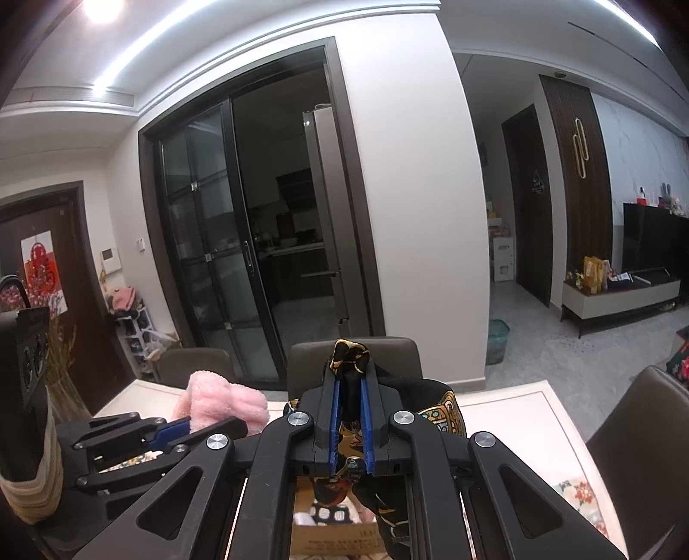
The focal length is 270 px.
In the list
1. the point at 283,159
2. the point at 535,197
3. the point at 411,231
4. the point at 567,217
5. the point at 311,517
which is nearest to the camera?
the point at 311,517

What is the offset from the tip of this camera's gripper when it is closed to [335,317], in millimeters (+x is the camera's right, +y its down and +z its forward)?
(-154, 193, 2855)

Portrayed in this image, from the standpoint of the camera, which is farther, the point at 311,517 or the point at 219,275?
the point at 219,275

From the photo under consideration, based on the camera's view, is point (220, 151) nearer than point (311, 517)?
No

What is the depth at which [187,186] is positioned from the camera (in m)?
1.45

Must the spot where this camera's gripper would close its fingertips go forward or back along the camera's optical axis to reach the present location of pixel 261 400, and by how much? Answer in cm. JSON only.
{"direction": "forward", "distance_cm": 3.2}

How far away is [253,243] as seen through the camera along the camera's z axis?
5.016 ft

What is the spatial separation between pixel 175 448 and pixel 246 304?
1711 millimetres

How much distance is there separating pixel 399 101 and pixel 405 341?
113.2cm

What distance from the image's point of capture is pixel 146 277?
5.321 ft

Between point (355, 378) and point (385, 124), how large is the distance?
1317 mm

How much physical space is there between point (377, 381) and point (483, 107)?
3.92 metres

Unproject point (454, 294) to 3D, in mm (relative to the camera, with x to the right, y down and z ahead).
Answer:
(553, -10, 1321)

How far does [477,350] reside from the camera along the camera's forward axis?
140.6 centimetres

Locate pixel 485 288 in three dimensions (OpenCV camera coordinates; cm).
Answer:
(72.8, -4.2, 127.9)

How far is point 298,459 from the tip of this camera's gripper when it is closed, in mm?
68

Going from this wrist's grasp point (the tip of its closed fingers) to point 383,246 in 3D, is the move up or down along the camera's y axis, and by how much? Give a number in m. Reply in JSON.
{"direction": "up", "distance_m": 0.286}

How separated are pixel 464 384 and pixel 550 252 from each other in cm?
177.0

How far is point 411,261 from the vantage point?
1.30 m

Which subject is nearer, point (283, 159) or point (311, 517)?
point (311, 517)

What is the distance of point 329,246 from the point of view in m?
1.61

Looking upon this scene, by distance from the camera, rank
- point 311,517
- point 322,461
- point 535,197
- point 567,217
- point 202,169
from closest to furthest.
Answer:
point 322,461 < point 311,517 < point 202,169 < point 567,217 < point 535,197

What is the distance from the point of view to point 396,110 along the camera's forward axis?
3.423 ft

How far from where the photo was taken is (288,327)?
294.5 cm

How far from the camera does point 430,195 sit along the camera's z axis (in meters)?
1.17

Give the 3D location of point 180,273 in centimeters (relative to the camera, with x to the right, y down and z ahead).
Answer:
(-124.5, -17.4, 167.9)

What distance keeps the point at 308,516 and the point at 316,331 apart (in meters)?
2.47
